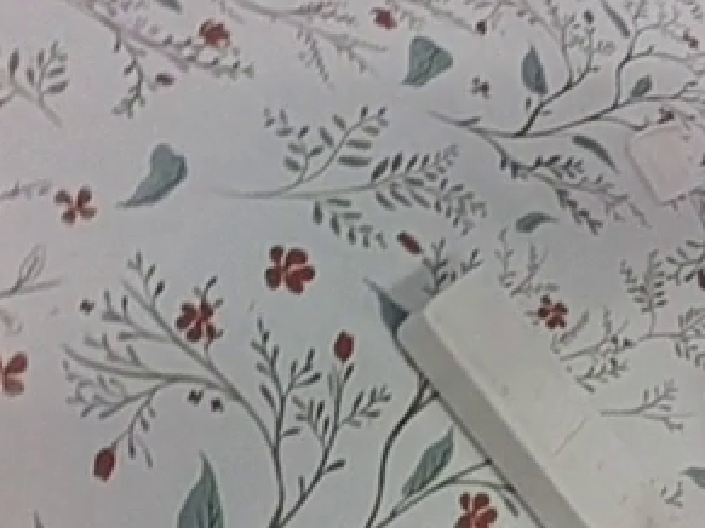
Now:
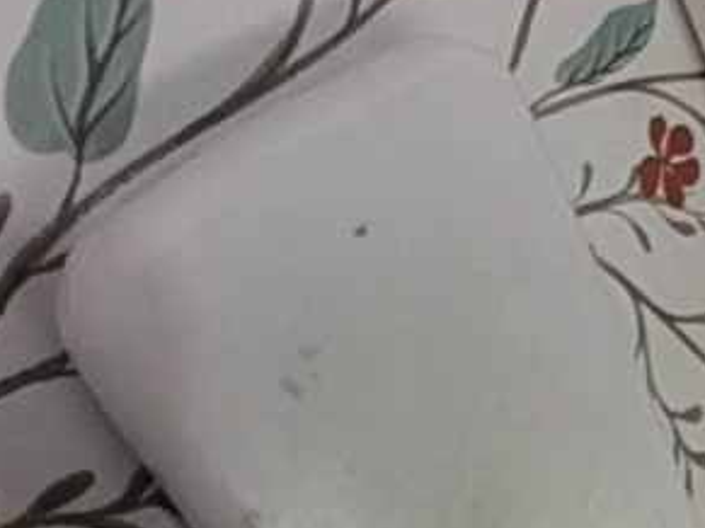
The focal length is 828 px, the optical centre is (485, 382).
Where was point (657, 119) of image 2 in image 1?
[464, 495]
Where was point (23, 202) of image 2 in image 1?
out of view
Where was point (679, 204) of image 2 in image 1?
out of view
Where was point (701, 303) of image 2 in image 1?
out of view
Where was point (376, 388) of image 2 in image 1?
out of view
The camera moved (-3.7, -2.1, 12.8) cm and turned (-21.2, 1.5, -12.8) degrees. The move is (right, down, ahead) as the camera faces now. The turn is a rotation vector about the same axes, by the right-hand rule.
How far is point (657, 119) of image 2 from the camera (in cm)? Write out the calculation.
Same point in image 1: (464, 495)
Lens distortion: too large to triangulate
Depth by eye ≈ 12.5 cm
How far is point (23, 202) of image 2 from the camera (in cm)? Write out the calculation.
Same point in image 1: out of view, so can't triangulate
Depth by eye ≈ 7.1 cm
